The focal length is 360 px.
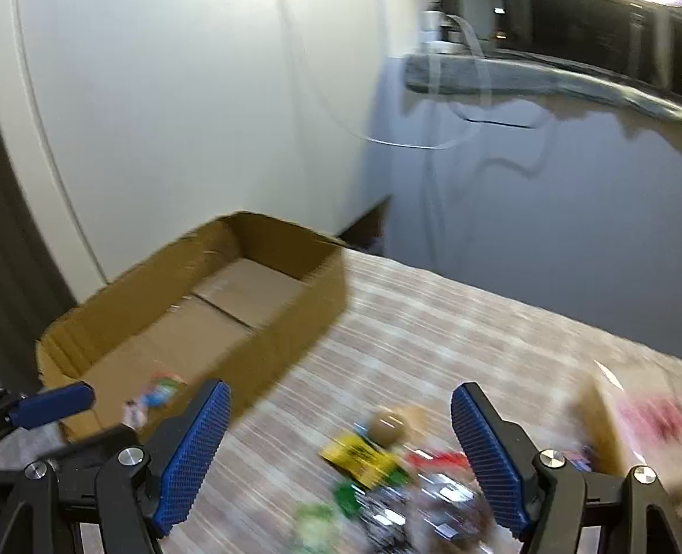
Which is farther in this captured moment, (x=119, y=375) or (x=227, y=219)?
(x=227, y=219)

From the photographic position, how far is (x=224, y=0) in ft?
1.079

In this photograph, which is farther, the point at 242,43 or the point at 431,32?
the point at 431,32

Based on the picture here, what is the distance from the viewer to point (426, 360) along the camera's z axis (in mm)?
271

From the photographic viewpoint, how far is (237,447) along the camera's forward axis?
22.1cm

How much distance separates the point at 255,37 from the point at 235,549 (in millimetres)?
538

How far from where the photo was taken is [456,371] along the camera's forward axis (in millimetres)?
260

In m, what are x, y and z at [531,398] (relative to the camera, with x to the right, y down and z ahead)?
(0.143, 0.090, 0.229)

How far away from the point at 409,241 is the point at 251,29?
2.016ft

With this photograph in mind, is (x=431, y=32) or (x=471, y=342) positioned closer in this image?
(x=471, y=342)

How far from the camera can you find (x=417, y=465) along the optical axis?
0.185 metres

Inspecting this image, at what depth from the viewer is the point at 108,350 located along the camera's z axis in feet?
0.951

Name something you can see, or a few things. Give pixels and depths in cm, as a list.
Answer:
- snacks (394, 482): 19.0 cm

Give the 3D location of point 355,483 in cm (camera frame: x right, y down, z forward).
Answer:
(0.9, 12.6, 19.3)

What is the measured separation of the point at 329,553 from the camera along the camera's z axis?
6.17 inches

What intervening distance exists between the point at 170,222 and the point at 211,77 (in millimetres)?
186

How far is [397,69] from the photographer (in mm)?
630

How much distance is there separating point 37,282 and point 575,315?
38.58 inches
